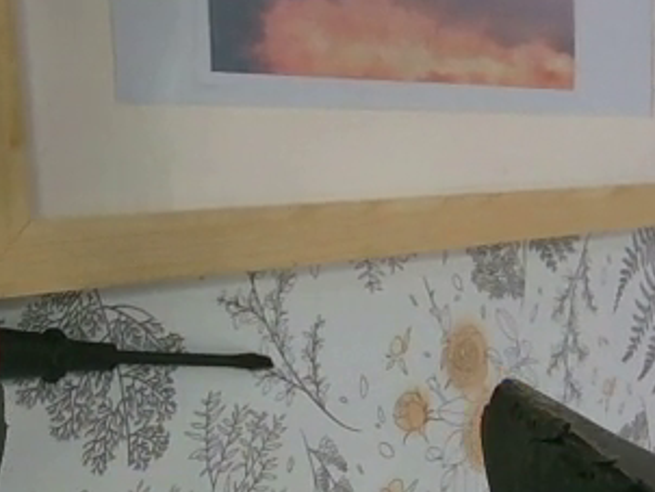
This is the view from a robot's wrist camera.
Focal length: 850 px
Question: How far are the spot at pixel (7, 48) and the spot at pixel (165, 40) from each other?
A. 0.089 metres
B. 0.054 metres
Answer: B

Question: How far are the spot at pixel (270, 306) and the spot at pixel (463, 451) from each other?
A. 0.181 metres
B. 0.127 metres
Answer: B

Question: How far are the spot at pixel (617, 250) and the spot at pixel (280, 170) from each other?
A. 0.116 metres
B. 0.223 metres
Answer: B

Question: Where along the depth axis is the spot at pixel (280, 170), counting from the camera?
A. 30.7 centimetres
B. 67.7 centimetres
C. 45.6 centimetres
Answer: A

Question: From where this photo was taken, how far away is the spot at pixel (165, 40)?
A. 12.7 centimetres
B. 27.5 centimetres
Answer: B

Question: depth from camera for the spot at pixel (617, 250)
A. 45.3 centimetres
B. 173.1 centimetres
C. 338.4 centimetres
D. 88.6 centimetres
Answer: A

